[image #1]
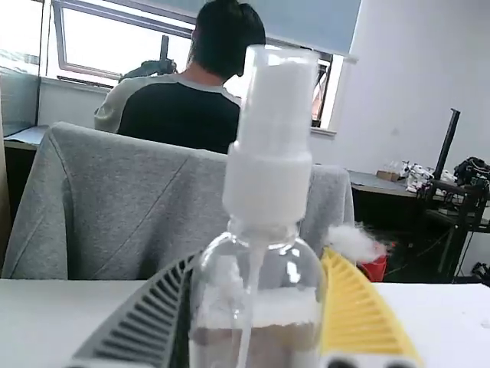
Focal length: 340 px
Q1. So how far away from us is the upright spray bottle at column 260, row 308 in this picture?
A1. 92 mm

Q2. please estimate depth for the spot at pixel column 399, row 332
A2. 83 mm

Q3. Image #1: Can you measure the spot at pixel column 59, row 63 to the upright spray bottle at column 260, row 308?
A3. 2220 mm

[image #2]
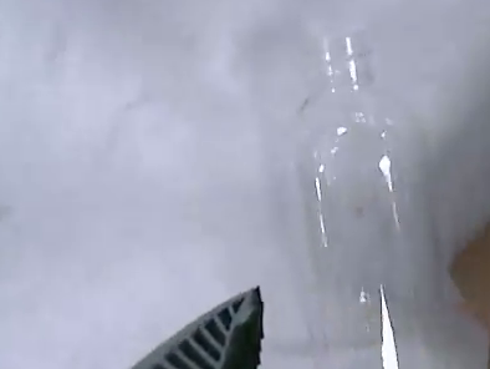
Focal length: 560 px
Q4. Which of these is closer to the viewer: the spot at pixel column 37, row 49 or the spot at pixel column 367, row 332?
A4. the spot at pixel column 37, row 49

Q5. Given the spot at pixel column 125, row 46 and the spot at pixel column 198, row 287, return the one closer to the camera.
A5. the spot at pixel column 125, row 46

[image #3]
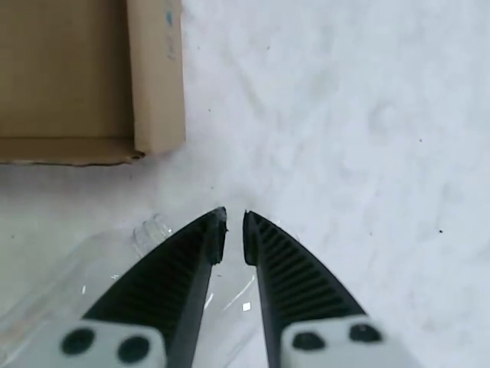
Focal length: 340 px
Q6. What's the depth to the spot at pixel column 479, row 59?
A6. 149 mm

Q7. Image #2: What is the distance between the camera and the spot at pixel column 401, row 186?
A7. 188 mm

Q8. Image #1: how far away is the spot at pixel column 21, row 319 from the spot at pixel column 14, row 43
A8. 1597 mm

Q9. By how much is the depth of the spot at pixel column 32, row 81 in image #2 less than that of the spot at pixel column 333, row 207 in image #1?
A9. 386 mm

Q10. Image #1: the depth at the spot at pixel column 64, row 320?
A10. 391 mm

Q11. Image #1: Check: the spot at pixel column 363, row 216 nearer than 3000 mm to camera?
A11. yes

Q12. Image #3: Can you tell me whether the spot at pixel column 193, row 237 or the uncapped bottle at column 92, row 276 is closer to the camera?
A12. the spot at pixel column 193, row 237

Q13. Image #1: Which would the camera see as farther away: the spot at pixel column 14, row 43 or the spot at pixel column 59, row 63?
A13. the spot at pixel column 59, row 63

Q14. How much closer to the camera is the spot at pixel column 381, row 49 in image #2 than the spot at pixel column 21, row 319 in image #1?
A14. 208 mm

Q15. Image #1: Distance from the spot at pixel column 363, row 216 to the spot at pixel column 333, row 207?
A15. 1454 mm

